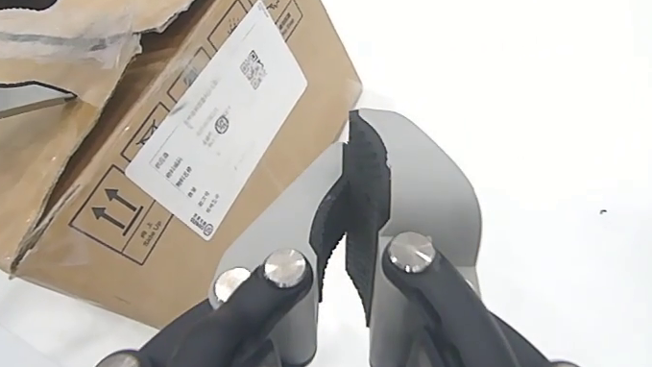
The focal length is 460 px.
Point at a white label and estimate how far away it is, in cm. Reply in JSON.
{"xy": [194, 165], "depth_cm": 25.9}
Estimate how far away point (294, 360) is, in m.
0.090
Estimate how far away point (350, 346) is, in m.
0.286
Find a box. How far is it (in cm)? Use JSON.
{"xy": [40, 194], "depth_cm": 20.0}
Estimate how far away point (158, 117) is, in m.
0.234
